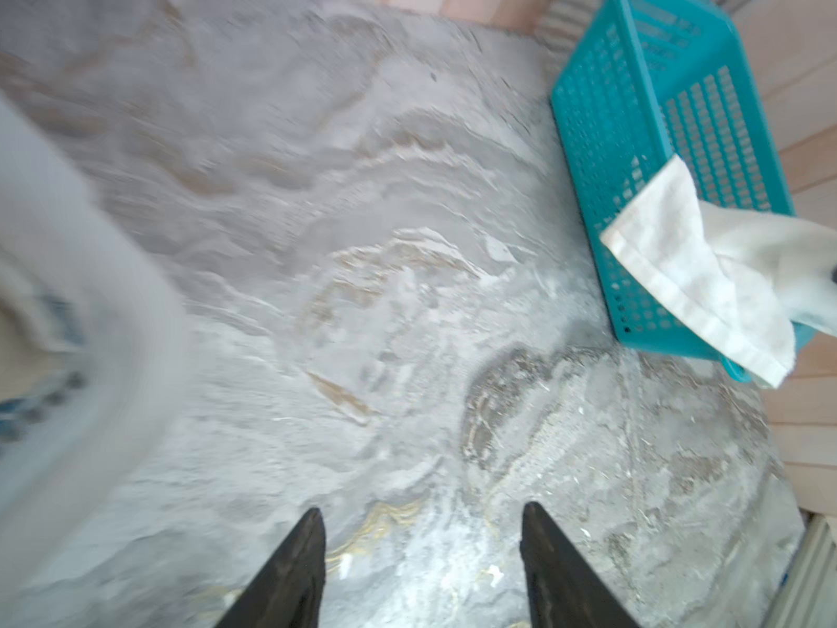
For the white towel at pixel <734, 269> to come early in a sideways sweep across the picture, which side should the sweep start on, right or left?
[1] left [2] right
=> [2]
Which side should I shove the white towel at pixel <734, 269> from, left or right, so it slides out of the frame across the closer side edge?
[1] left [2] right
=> [1]
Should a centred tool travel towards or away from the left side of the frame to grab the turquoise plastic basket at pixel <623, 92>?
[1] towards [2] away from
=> [2]
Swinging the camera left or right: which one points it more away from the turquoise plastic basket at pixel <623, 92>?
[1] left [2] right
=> [1]
